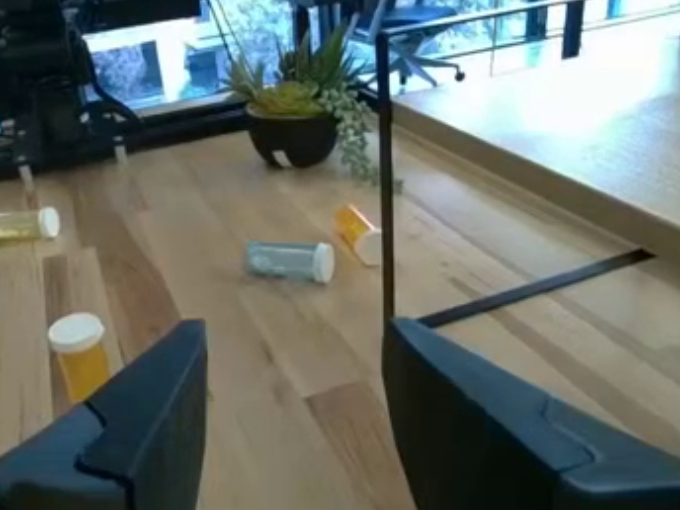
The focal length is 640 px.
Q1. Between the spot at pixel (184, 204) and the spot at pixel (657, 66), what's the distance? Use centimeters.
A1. 39.0 centimeters

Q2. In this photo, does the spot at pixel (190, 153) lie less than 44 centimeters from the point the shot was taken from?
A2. no

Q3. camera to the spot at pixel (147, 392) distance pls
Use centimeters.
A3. 7.4 centimeters

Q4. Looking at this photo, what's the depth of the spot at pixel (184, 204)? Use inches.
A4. 23.1 inches

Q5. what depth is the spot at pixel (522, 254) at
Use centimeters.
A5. 48.6 centimeters

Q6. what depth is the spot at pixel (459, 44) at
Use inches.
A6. 156.5 inches

